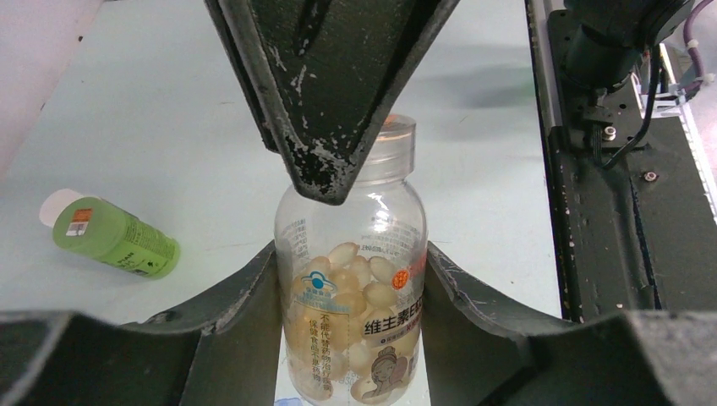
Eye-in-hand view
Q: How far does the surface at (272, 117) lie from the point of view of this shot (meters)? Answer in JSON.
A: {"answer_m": 0.081}
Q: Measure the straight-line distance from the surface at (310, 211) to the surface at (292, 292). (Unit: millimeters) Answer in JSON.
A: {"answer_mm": 26}
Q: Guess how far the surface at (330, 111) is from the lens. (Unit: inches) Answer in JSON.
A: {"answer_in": 3.3}
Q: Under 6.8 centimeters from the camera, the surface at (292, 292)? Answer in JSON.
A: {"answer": false}
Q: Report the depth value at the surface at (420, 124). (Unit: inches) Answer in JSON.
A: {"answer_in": 16.5}
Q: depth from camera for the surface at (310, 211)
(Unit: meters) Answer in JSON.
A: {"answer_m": 0.103}
